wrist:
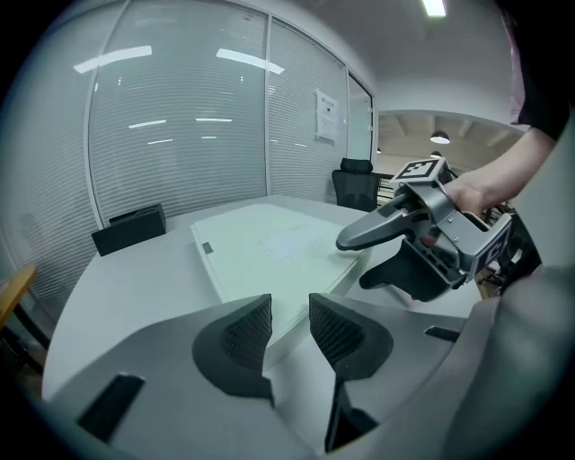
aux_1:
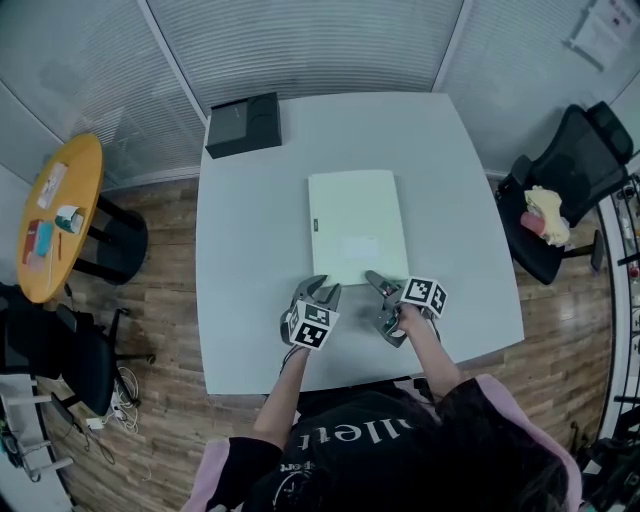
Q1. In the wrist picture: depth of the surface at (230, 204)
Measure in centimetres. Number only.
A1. 69.8

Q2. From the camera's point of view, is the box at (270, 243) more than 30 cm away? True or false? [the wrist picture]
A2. false

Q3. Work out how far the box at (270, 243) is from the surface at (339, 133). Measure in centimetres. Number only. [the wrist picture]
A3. 155.5

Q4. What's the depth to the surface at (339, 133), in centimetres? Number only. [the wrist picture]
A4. 121.4

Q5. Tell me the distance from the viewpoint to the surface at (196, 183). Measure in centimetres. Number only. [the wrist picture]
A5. 64.8

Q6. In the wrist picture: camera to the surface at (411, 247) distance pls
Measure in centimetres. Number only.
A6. 14.2

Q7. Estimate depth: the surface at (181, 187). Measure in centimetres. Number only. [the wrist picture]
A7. 60.7

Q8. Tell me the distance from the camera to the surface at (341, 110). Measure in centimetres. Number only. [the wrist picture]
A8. 113.0

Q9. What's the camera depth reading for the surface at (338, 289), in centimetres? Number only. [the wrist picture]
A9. 13.9

